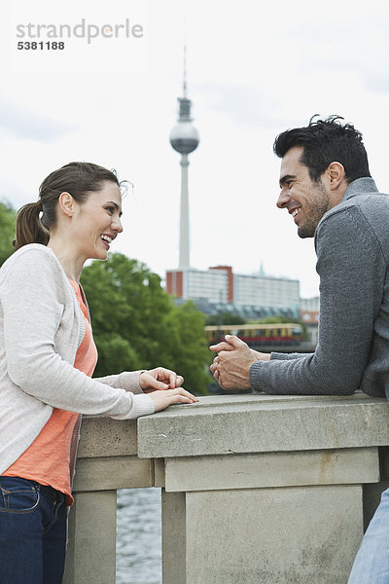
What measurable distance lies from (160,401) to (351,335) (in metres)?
0.66

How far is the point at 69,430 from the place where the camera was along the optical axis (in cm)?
269

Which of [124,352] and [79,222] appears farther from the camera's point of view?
[124,352]

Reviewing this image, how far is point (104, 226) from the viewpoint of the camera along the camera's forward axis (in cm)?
300

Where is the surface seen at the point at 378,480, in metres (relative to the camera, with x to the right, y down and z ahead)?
(0.56, 0.58, 2.66)

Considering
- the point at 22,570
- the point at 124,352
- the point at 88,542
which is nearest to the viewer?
the point at 22,570

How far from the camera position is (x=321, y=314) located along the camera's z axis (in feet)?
8.79

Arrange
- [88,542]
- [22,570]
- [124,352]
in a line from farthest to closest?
[124,352] > [88,542] > [22,570]

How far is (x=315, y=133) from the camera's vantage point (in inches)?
134

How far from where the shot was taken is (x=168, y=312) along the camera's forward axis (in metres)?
40.2

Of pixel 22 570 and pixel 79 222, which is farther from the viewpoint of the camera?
pixel 79 222

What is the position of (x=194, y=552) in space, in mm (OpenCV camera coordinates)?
(-1, 800, 2666)

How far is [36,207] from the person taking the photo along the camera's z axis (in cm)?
300

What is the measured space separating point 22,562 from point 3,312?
28.0 inches

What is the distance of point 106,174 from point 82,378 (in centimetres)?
79

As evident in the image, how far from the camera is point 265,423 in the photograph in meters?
2.59

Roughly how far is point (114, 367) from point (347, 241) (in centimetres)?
3312

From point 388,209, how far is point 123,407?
102 cm

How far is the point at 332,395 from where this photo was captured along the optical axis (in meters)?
2.85

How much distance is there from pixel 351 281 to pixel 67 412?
96 cm

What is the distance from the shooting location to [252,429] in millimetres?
2605

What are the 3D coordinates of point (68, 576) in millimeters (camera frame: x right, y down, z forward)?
(-424, 957, 2918)

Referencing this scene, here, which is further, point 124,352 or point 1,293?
point 124,352
